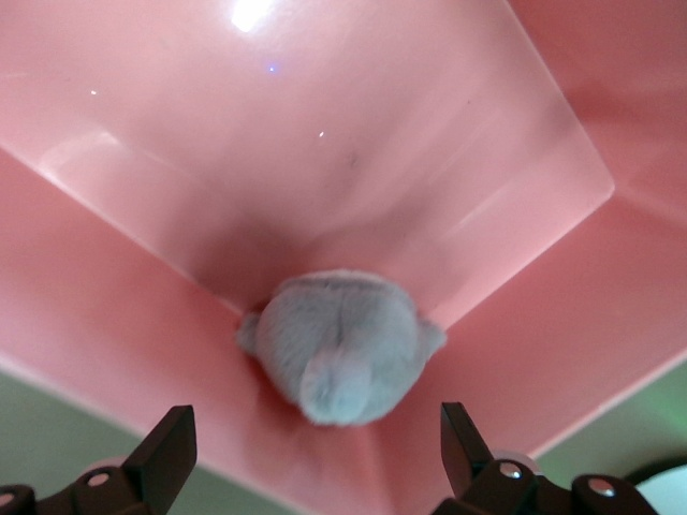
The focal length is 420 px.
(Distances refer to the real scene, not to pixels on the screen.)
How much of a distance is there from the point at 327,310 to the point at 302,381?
36 millimetres

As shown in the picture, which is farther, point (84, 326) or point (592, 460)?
point (592, 460)

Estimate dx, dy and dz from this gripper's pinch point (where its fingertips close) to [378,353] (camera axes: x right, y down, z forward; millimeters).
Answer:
(26, -15, 31)

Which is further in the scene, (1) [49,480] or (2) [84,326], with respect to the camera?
(1) [49,480]

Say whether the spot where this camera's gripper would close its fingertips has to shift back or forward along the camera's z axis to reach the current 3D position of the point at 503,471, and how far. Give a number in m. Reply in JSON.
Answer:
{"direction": "back", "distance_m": 0.061}

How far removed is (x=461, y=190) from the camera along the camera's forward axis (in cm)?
23.8

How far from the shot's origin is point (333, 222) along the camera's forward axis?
0.777ft

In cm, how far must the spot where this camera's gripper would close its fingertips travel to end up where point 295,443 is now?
7.5

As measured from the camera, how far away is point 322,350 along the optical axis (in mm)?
193

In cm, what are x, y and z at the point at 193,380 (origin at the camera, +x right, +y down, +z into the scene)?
(-7.4, 5.9, 20.0)

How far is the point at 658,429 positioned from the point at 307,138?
40.4 cm

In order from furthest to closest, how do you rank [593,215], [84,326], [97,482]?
[593,215] > [84,326] > [97,482]

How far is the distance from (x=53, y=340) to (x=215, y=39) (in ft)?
0.47

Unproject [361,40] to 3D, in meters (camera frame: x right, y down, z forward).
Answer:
(0.007, -0.104, 0.195)

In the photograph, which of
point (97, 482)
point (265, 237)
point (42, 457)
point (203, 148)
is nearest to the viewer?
point (97, 482)

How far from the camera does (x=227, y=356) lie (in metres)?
0.23

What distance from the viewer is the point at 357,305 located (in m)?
0.21

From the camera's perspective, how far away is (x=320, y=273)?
0.820 ft

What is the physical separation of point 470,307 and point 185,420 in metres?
0.20

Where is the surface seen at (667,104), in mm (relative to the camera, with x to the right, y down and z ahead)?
(126, -61, 162)

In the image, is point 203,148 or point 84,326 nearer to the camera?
point 84,326

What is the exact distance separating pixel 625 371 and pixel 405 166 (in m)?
0.15

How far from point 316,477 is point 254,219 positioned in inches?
5.62

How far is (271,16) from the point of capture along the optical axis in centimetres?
18.6

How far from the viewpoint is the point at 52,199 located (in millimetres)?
203

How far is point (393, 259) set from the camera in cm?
25.3

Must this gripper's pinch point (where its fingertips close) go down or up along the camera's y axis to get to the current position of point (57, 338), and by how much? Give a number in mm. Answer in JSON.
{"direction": "up", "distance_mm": 29}
